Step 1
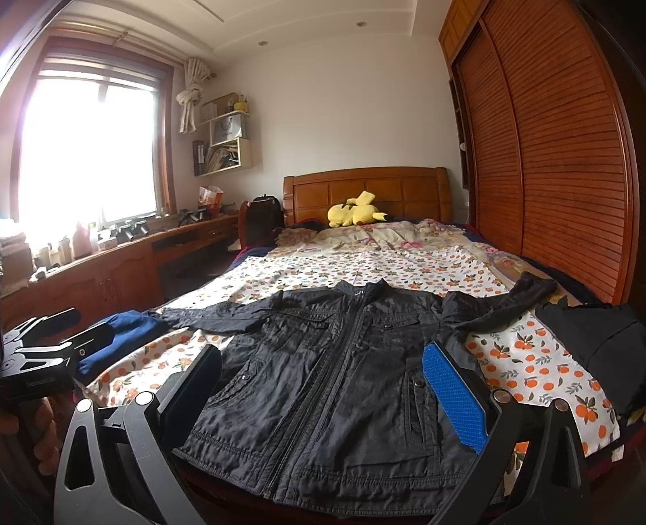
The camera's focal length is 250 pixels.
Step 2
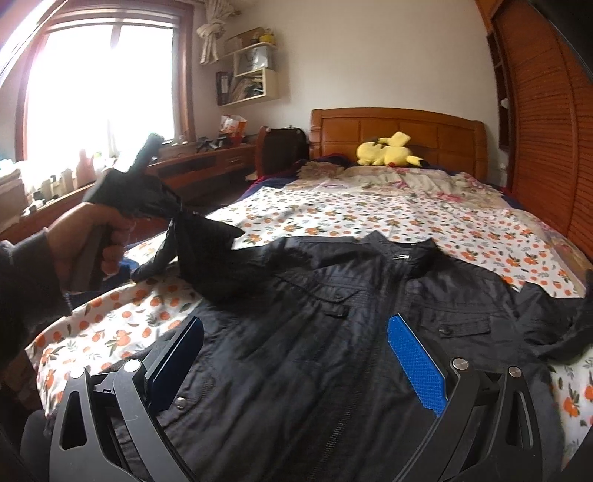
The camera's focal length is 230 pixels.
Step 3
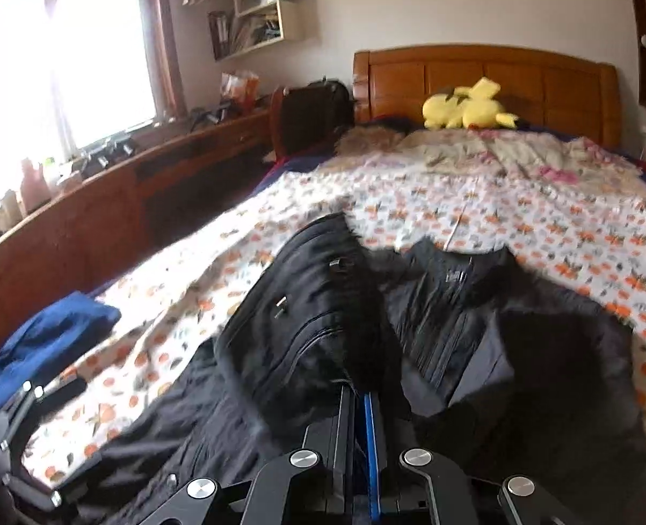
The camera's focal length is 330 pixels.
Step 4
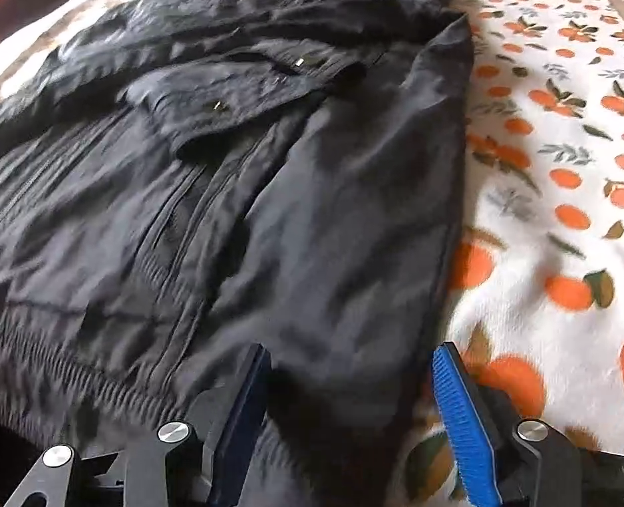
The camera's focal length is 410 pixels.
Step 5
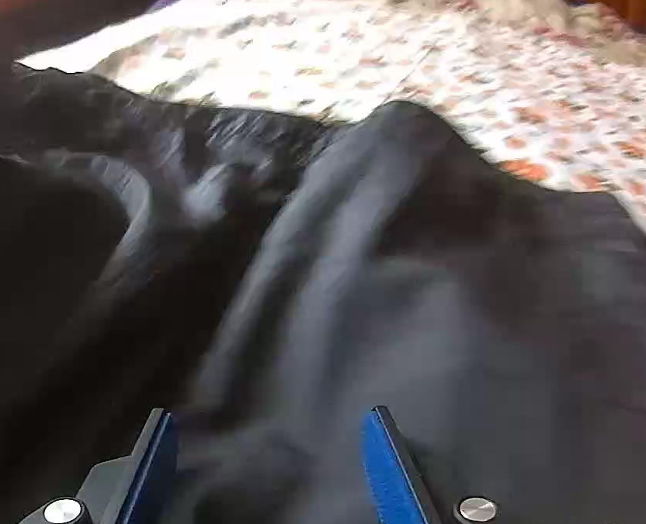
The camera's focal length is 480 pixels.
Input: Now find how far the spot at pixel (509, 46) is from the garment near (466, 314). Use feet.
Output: 2.7
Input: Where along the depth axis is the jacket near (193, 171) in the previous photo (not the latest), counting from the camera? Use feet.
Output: 0.7
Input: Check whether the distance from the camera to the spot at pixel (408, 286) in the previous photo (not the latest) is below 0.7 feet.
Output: yes
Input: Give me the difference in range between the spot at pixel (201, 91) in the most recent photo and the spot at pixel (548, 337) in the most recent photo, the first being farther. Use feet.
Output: 1.1
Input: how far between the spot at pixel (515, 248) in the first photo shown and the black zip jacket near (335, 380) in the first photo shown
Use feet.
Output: 3.9
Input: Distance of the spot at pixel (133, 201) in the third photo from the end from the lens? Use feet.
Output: 4.0
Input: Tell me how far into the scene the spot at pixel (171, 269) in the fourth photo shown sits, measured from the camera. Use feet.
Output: 0.5
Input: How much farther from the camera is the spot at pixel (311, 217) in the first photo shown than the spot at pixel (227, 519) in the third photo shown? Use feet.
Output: 6.9
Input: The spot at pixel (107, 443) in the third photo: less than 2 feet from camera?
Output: yes
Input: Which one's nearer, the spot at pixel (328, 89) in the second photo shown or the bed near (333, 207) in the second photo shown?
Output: bed near (333, 207) in the second photo shown
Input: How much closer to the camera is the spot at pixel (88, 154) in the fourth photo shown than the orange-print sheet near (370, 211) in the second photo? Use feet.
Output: 1.7
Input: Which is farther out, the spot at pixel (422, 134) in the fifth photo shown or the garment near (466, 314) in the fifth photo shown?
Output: spot at pixel (422, 134) in the fifth photo shown
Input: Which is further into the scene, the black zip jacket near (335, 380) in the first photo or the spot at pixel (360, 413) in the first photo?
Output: black zip jacket near (335, 380) in the first photo
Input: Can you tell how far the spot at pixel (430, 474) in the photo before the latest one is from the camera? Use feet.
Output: 0.4
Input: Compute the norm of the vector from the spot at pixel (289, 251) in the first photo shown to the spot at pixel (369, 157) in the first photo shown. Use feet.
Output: 3.9
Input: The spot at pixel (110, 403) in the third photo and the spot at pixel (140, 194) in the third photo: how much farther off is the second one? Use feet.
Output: 2.9
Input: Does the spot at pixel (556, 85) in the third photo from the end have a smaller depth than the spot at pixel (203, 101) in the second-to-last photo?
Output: no
